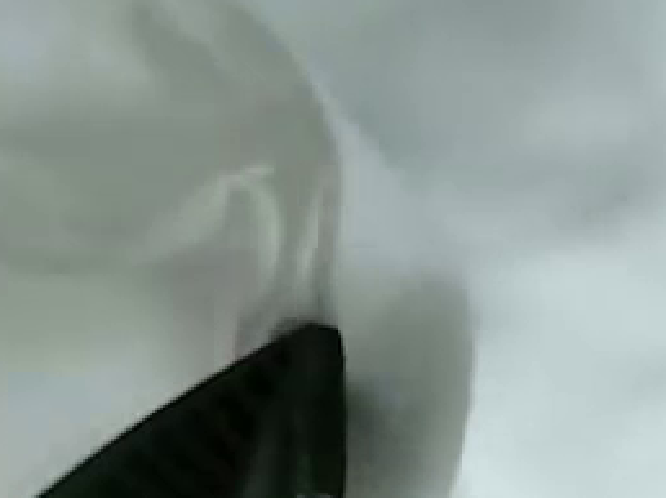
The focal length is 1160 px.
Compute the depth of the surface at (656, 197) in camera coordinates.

167 millimetres.

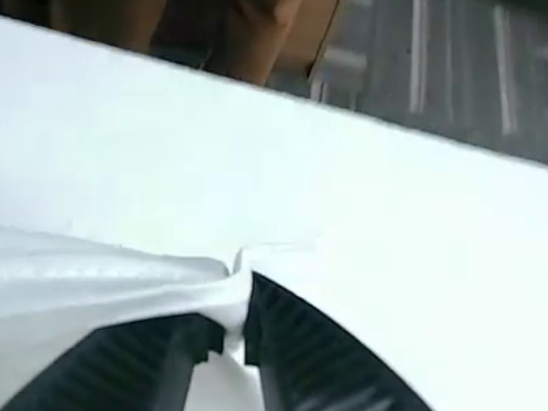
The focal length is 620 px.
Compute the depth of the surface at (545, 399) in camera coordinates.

364 millimetres.

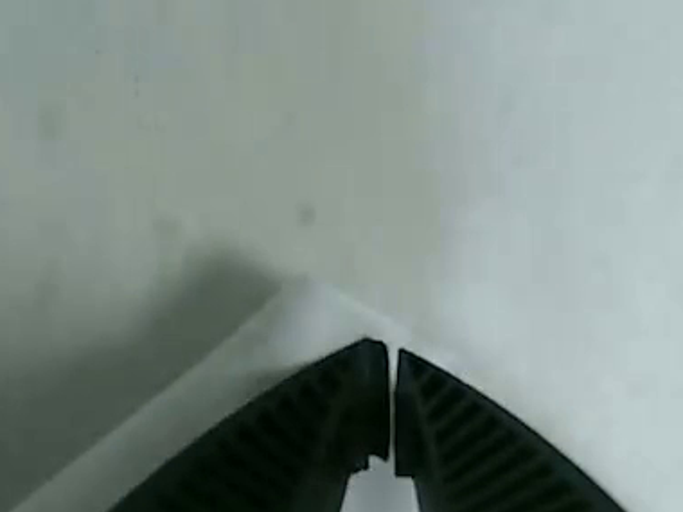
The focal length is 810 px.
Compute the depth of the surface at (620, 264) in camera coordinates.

145 millimetres.

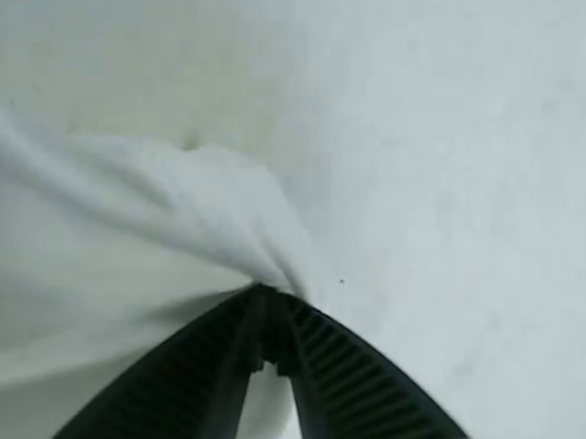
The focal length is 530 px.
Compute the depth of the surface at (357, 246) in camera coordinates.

117 millimetres.

